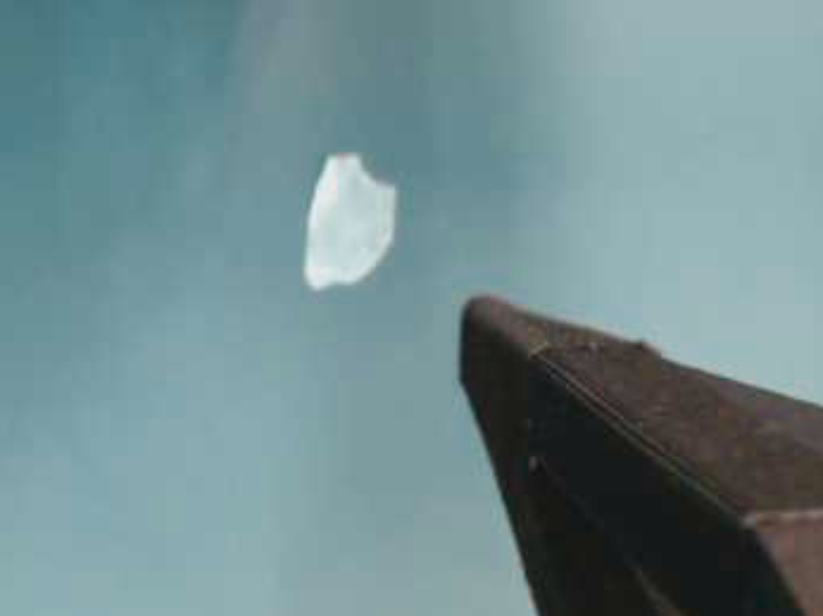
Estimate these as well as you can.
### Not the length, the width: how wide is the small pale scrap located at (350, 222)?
1.2 centimeters.

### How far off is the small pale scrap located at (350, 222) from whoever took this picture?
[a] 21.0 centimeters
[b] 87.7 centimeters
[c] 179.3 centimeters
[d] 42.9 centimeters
[a]

